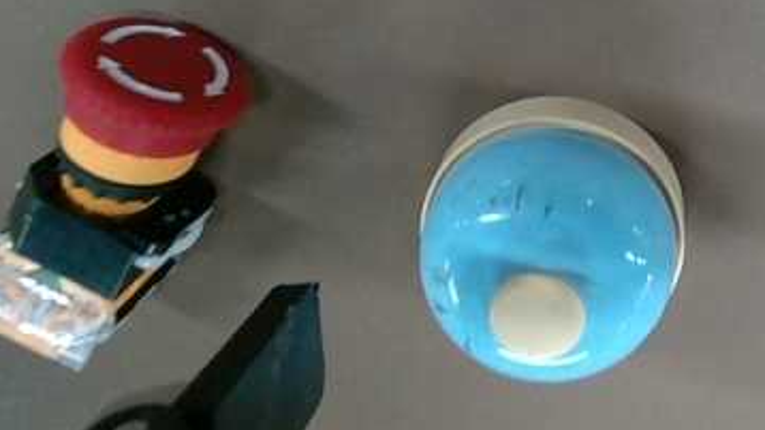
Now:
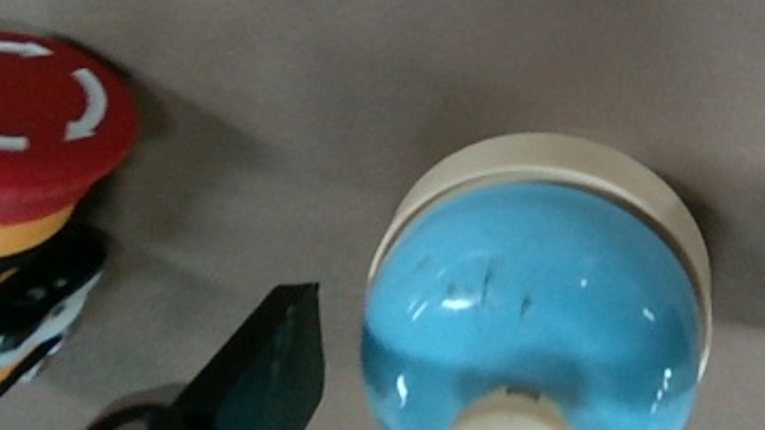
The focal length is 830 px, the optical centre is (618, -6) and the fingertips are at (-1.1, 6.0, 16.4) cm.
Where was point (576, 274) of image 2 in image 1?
[583, 192]
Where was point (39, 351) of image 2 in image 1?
[166, 267]
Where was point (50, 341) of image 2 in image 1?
[177, 256]
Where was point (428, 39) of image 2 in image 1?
[470, 25]
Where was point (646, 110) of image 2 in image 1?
[635, 77]
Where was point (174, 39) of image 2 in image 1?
[274, 26]
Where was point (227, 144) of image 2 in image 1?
[313, 108]
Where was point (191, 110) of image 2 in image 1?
[286, 81]
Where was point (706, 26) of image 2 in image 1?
[679, 13]
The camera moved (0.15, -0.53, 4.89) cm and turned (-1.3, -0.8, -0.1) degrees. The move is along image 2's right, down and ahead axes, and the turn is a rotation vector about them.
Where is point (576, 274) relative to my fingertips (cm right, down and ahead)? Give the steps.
Match in image 1: (583, 192)
Lens distortion: small
Corrected for the turn = (583, 192) rotated by (1.3, 0.8, 0.1) degrees = (594, 172)
Shift in y = 172 - 274 = -102 px
Pixels from centre = 172 - (-6) = 178 px
Depth = (focal length · move down - pixels from centre · move ahead) / shift = (830 · (-0.53) - 178 · 4.89) / (-102) = (-439.9 - 870.42) / (-102) = -1310.32 / (-102) = 12.8 cm
Right of the camera = (x - centre x) · depth / focal length = (576 - 618) · 12.8 / 830 = -0.6 cm
Down from the camera = (y - centre y) · depth / focal length = (274 - (-6)) · 12.8 / 830 = 4.3 cm
From the fingertips = (right, down, depth) - fingertips = (-0.6, 4.3, 12.8) - (-1.1, 6.0, 16.4) = (0.5, -1.7, -3.6) cm
Between the fingers? no
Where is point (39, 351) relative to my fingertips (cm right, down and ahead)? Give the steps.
Match in image 1: (166, 267)
Lens distortion: small
Corrected for the turn = (166, 267) rotated by (1.3, 0.8, 0.1) degrees = (184, 244)
Shift in x = 184 - 39 = 145 px
Pixels from centre = 184 - 618 = -434 px
Depth = (focal length · move right - pixels from centre · move ahead) / shift = (830 · 0.15 - (-434) · 4.89) / 145 = (124.5 - (-2122.26)) / 145 = 2246.76 / 145 = 15.5 cm
Right of the camera ≈ -11.0 cm
Down from the camera ≈ 6.7 cm
From the fingertips = (right, down, depth) - fingertips = (-11.0, 6.7, 15.5) - (-1.1, 6.0, 16.4) = (-9.9, 0.7, -0.9) cm
Between the fingers? no
